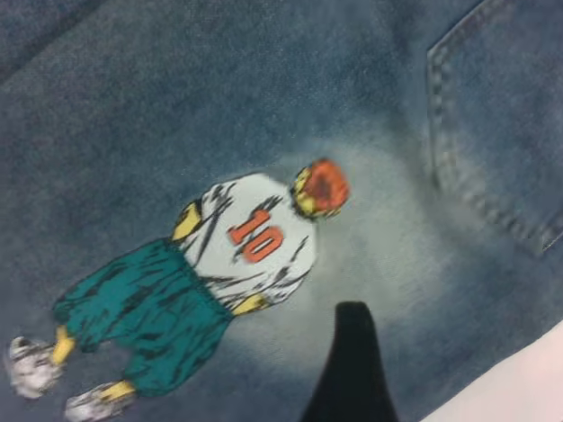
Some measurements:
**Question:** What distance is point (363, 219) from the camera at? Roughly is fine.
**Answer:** ~23cm

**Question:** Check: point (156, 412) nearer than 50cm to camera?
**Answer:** Yes

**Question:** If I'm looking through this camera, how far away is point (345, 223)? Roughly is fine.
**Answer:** ~23cm

